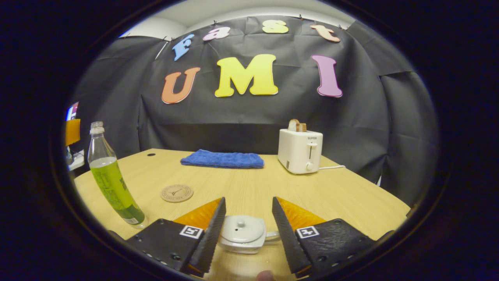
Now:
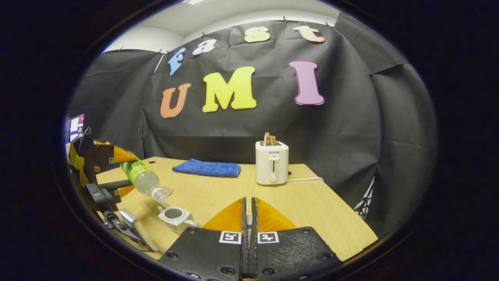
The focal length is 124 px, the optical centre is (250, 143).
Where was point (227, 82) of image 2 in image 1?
[245, 67]
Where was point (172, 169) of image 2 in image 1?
[180, 162]
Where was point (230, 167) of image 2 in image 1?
[251, 157]
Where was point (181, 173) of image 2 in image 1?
[194, 166]
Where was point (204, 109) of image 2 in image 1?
[217, 94]
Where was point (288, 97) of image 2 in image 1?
[310, 87]
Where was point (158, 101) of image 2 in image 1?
[160, 86]
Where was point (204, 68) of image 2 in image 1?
[217, 53]
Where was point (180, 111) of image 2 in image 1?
[187, 96]
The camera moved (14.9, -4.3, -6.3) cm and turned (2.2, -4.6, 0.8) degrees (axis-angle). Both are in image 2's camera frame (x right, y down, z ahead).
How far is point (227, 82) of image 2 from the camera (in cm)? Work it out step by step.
Match in image 1: (245, 67)
Lens distortion: too large to triangulate
Depth by eye: about 65.2 cm
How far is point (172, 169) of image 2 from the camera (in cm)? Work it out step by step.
Match in image 1: (180, 162)
Lens distortion: too large to triangulate
Depth by eye: about 54.0 cm
